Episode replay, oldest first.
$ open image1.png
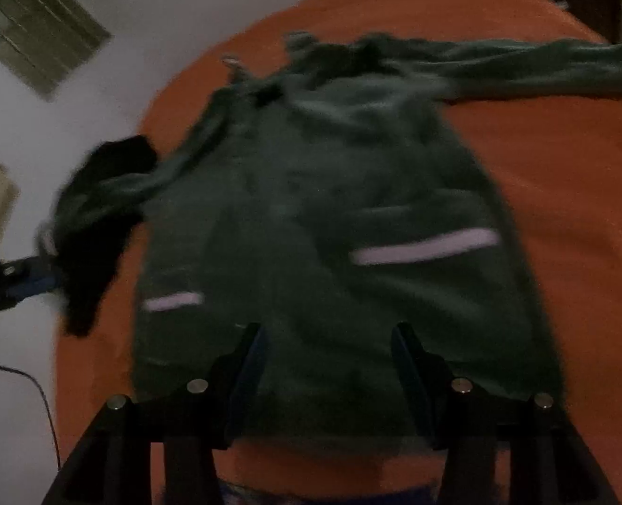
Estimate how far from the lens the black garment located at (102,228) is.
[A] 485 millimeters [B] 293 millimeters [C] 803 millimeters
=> A
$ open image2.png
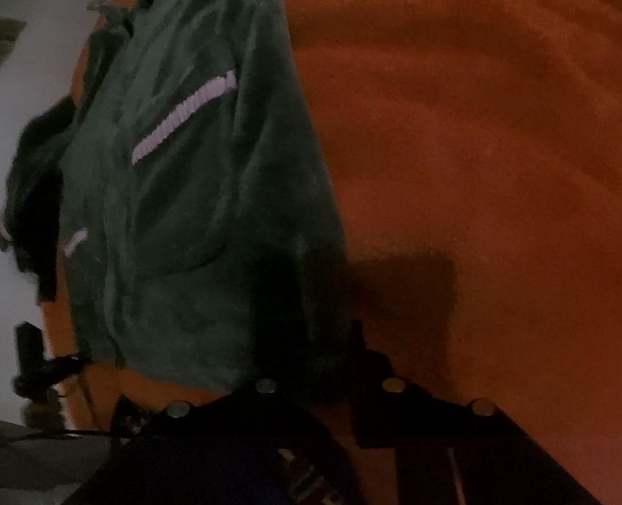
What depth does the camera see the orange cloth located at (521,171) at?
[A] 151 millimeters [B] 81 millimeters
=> B
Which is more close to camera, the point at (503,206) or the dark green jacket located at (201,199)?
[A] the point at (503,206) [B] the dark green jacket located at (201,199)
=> A
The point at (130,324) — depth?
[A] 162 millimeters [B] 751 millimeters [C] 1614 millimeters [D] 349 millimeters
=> A
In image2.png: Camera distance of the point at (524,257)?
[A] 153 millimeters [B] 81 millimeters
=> B
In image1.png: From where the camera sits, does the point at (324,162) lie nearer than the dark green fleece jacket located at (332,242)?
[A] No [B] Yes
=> A
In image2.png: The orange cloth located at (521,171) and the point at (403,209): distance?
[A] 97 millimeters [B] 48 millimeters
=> B
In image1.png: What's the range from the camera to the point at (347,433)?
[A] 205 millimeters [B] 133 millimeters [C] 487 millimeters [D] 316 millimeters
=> A
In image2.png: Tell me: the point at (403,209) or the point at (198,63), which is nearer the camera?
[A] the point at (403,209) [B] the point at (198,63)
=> A
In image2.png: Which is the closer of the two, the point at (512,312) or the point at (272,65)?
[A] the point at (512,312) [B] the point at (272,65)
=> A
